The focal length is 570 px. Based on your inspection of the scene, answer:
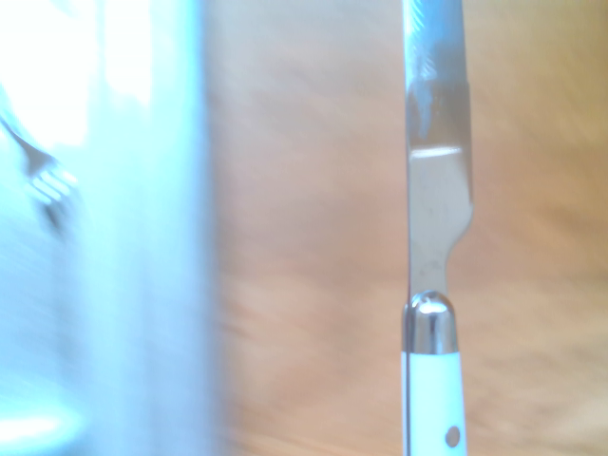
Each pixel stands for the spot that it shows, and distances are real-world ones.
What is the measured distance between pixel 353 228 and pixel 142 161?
7.8 cm

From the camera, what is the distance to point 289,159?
204mm

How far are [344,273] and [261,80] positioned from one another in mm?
75

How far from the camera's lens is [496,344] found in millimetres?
208

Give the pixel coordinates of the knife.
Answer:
(436, 218)

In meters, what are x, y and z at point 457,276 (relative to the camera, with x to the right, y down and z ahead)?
(0.055, 0.019, 0.208)

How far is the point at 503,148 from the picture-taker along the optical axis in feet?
0.692

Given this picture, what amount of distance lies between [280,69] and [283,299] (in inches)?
3.23

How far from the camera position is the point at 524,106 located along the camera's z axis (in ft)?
0.696

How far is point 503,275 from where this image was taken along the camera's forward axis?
0.209 meters

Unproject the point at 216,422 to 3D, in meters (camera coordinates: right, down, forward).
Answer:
(-0.030, 0.068, 0.198)

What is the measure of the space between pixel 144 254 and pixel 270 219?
0.045 metres

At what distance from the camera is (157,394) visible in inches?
7.75

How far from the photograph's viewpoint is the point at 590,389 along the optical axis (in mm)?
209

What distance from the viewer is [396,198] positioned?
0.207 m
